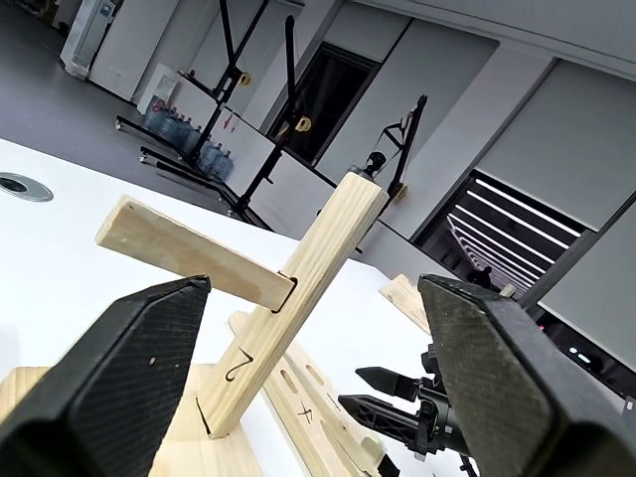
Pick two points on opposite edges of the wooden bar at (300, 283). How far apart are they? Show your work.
Physical size ≈ 21.7 cm
Edges: (207, 422), (370, 182)
Size in pixels = √((370 - 207)² + (422 - 182)²) = 290 px
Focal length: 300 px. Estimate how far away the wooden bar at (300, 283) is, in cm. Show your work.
Depth = focal length × physical size / size in pixels = 300 × 21.7 / 290 = 22.4 cm
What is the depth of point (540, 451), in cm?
4.9
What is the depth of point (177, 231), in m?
0.15
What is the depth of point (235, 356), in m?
0.23
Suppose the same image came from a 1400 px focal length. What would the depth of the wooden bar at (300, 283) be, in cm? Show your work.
Depth = focal length × physical size / size in pixels = 1400 × 21.7 / 290 = 104.8 cm
